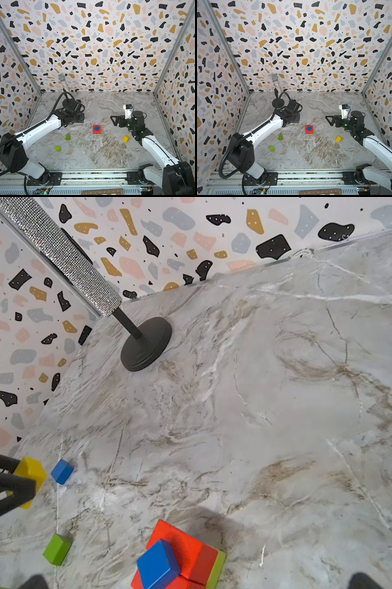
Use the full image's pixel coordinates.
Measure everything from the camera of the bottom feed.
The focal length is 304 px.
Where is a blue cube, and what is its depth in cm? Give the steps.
Position in the image: (159, 567)
Edge pixels: (145, 553), (170, 582)
Size in pixels = sqrt((170 - 145)^2 + (582 - 553)^2) = 38 px
True size: about 3.2 cm
Depth = focal length * true size / size in pixels = 304 * 3.2 / 38 = 25.6 cm
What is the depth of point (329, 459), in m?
0.283
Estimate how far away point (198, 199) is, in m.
0.496
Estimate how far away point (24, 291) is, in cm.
73.2
